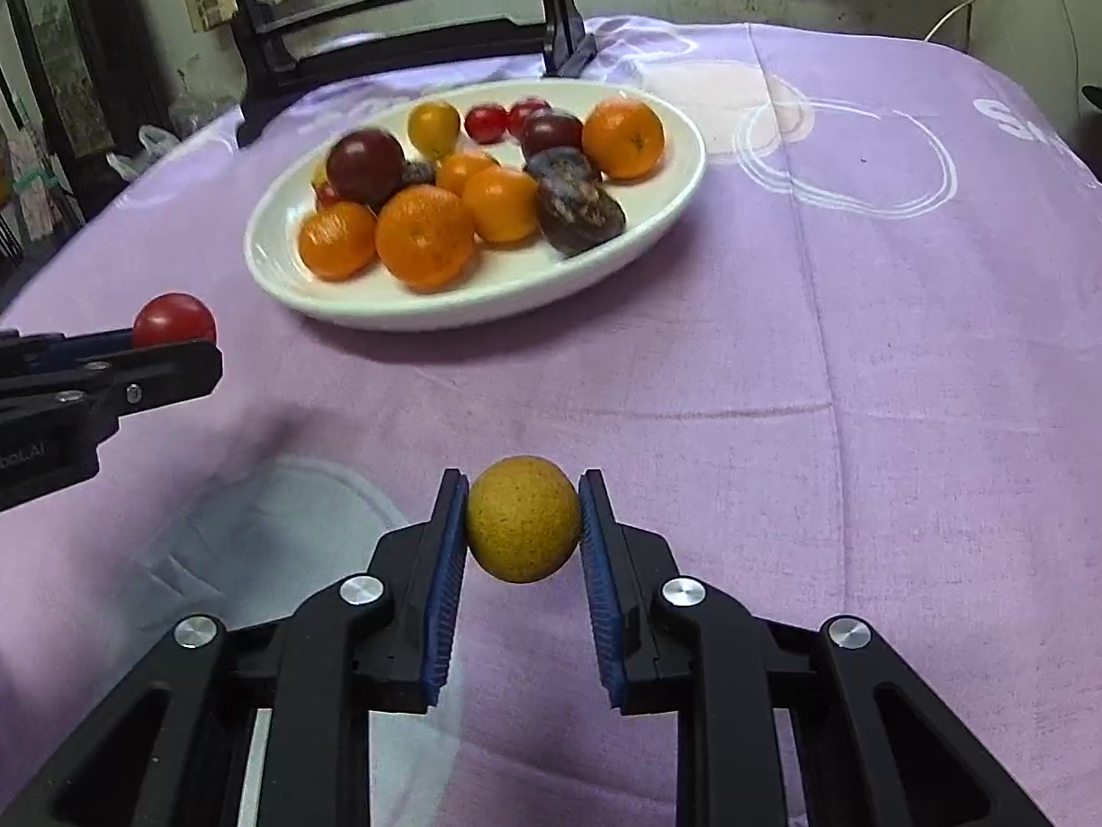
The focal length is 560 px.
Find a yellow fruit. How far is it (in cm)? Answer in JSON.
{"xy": [524, 517], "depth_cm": 10.5}
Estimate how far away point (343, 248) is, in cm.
26.0
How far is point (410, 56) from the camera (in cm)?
47.9
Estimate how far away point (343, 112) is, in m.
0.482
